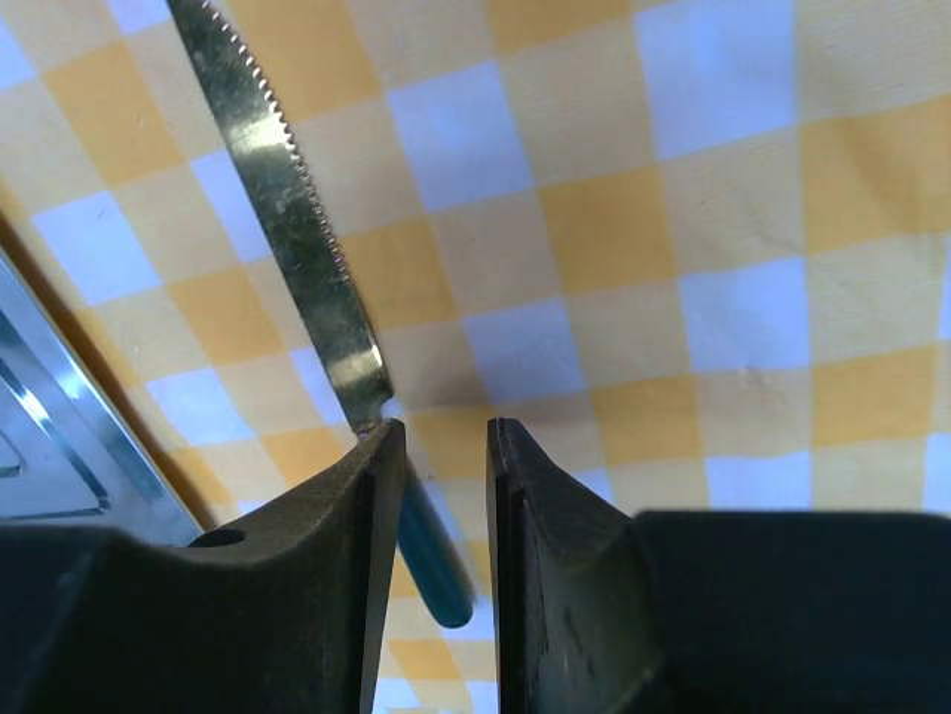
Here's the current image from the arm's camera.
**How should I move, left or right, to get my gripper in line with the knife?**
Left

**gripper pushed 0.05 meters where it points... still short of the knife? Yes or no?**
No

